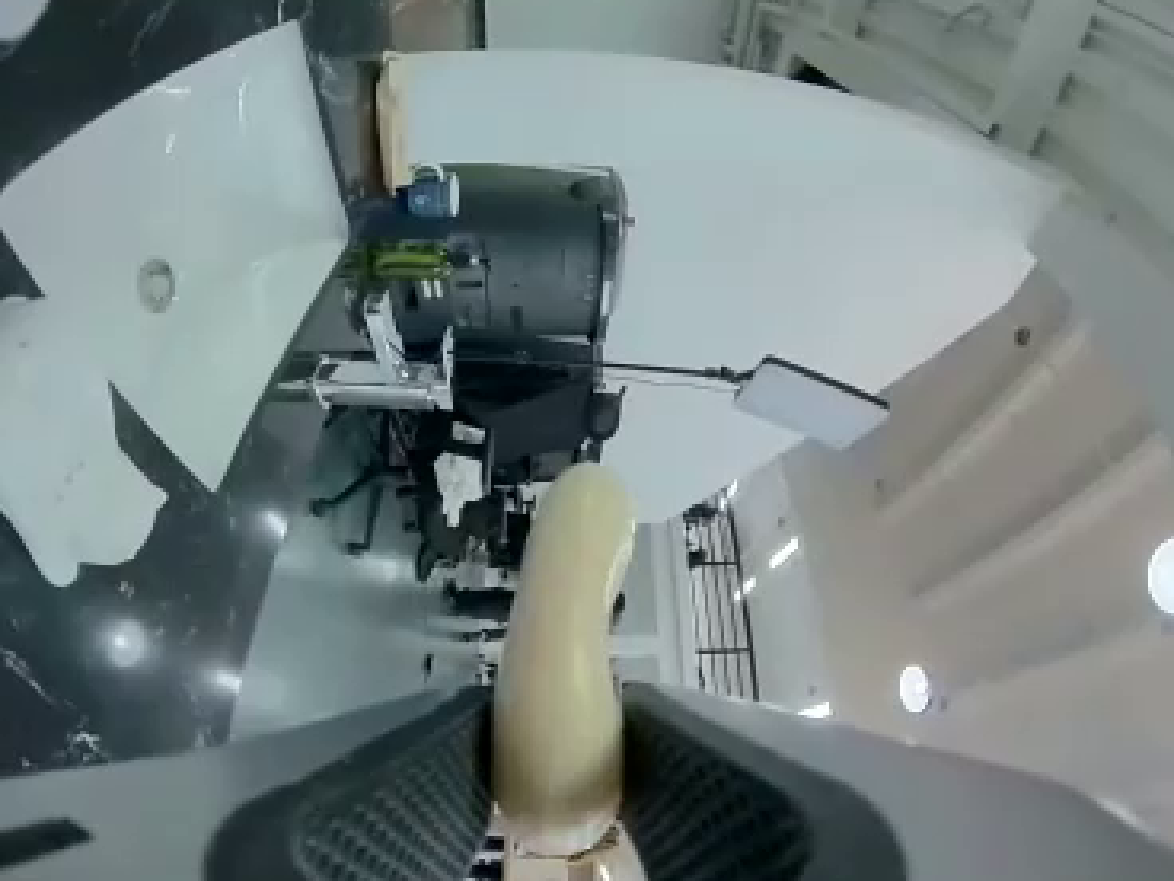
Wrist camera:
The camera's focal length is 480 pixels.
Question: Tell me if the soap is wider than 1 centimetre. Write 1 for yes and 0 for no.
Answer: 1

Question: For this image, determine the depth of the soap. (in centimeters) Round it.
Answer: 10 centimetres

